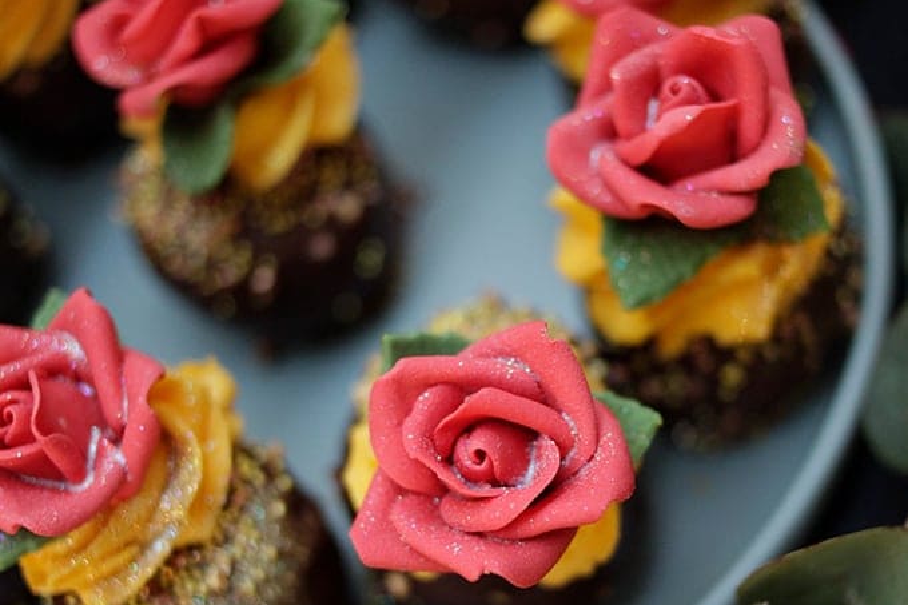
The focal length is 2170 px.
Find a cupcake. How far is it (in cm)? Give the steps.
Location: (703, 225)
Endpoints: (658, 20), (747, 433)
Size in the image = sqrt((747 - 658)**2 + (433 - 20)**2) = 422 px
Actual size ~ 7.2 cm
Depth = focal length * actual size / size in the image = 2170 * 7.2 / 422 = 37.0 cm
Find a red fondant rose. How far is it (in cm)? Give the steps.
Location: (488, 458)
Endpoints: (354, 538), (594, 399)
Size in the image = sqrt((594 - 354)**2 + (538 - 399)**2) = 277 px
Actual size ~ 4.3 cm
Depth = focal length * actual size / size in the image = 2170 * 4.3 / 277 = 33.7 cm
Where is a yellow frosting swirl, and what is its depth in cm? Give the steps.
Location: (711, 291)
Endpoints: (585, 294), (820, 265)
Size in the image = sqrt((820 - 585)**2 + (294 - 265)**2) = 237 px
Actual size ~ 4.3 cm
Depth = focal length * actual size / size in the image = 2170 * 4.3 / 237 = 39.4 cm
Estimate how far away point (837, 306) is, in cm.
41.2
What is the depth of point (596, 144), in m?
0.368
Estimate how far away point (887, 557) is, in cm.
35.8
